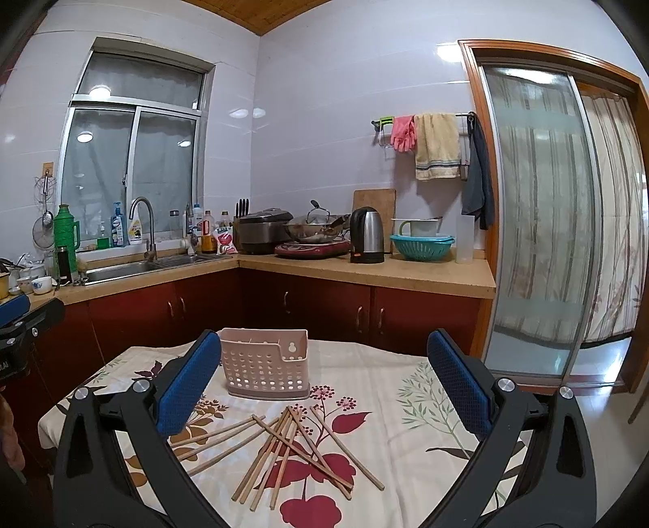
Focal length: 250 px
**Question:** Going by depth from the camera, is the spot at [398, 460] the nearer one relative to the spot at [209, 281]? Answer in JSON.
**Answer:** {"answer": true}

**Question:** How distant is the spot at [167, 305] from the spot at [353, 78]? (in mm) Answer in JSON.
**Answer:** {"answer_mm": 1680}

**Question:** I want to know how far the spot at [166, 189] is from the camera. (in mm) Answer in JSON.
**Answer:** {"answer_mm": 1500}

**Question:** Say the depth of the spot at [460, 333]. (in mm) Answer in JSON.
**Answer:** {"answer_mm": 703}

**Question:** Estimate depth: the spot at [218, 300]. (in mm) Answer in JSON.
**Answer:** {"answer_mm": 1147}

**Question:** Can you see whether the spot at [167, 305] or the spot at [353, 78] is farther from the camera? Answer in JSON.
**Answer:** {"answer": "spot at [353, 78]"}

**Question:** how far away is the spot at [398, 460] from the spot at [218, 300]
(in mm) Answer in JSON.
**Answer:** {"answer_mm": 1071}

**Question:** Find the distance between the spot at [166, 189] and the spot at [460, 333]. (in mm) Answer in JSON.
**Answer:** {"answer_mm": 1938}

